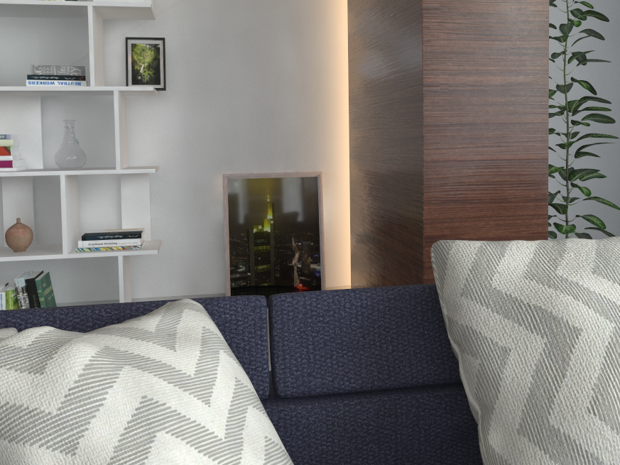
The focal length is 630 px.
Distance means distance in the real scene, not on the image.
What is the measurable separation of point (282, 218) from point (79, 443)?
8.13 ft

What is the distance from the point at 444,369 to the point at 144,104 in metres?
2.32

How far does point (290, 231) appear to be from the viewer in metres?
3.17

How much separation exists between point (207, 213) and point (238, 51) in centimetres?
81

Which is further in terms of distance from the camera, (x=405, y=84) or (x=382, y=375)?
(x=405, y=84)

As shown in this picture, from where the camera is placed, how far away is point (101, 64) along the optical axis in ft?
9.34

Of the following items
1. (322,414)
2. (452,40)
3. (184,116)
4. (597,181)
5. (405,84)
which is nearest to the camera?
(322,414)

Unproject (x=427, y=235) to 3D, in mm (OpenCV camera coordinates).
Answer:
(391, 9, 2097)

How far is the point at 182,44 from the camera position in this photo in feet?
9.76

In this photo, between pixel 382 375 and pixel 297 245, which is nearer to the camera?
pixel 382 375

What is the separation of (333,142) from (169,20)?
1.00m

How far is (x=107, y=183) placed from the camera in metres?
3.02

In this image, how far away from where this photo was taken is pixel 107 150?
2.99m

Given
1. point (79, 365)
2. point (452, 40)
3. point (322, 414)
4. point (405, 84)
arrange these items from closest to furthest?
point (79, 365), point (322, 414), point (452, 40), point (405, 84)

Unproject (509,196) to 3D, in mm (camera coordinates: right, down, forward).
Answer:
(681, -123, 2128)

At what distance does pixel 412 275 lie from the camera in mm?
2224

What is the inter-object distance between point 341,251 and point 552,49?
1526 millimetres

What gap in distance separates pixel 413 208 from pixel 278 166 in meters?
1.13

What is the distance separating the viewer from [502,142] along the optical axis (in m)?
2.10

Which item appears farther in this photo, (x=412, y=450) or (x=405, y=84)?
(x=405, y=84)

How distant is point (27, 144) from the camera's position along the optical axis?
2894 millimetres

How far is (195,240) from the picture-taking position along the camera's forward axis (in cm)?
313

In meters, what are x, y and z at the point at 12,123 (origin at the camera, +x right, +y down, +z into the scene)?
(-1.37, -0.50, 2.87)
